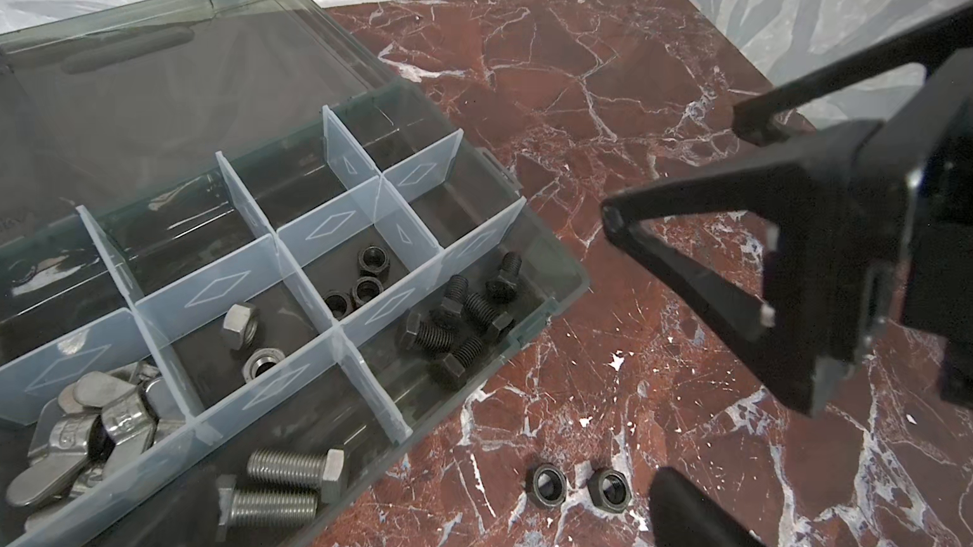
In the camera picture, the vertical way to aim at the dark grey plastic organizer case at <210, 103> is up.
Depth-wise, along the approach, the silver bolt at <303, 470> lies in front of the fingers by 87 millimeters.
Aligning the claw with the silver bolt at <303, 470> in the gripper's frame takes 67 millimeters to the left and 102 millimeters down.
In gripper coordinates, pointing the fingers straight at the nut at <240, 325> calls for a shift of 109 millimeters to the left and 54 millimeters down.
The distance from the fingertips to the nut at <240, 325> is 182 millimeters.
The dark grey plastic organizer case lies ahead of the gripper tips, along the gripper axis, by 291 millimeters.
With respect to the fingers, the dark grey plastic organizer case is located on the left.
